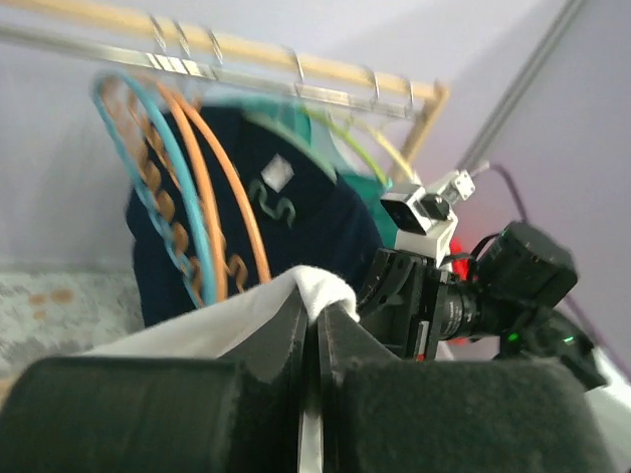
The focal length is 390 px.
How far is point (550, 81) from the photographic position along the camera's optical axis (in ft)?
2.929

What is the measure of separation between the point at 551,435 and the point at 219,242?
35.3 centimetres

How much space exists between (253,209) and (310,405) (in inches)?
17.66

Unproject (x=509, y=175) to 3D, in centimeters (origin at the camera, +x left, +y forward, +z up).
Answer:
(-48.6, 96.9, 15.3)

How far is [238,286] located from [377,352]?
0.352 meters

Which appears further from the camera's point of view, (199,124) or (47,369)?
(199,124)

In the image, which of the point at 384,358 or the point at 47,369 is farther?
the point at 384,358

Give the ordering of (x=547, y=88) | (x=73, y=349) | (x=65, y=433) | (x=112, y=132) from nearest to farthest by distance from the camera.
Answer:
(x=65, y=433)
(x=112, y=132)
(x=73, y=349)
(x=547, y=88)

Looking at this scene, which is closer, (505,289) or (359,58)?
(505,289)

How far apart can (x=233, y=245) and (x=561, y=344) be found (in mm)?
348

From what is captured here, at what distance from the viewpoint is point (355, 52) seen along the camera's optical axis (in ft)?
2.449

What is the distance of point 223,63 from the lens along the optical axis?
0.402m

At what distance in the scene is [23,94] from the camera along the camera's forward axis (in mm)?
603

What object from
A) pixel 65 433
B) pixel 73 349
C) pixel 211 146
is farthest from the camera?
pixel 73 349

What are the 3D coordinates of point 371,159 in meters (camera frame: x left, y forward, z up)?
(-0.074, 0.522, 0.103)

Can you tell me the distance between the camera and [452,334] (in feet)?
1.120

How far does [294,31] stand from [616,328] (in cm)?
83.6

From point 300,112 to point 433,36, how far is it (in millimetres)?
423

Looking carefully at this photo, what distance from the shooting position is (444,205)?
0.319 m

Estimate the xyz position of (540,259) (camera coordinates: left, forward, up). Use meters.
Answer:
(-0.185, 0.317, -0.019)

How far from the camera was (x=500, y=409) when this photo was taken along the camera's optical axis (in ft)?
0.104

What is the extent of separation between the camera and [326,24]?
2.267ft

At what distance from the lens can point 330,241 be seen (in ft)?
1.584
